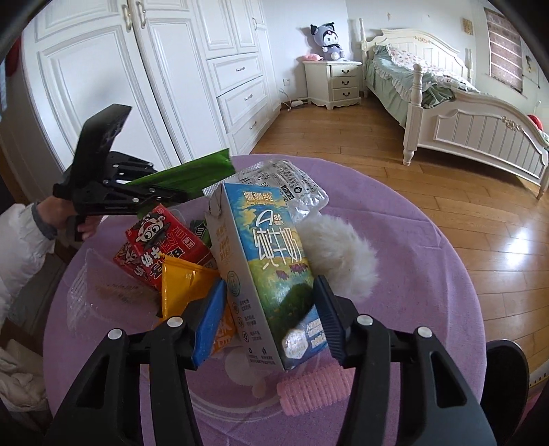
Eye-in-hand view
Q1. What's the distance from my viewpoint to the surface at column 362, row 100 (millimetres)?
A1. 2221 mm

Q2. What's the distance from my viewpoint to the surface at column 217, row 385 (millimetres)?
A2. 129 mm

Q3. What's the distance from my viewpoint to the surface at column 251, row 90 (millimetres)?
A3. 1343 mm

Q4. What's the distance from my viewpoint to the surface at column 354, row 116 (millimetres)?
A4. 1864 mm

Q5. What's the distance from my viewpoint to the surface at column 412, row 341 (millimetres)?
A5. 61 mm

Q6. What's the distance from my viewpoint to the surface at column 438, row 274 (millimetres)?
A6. 147 mm

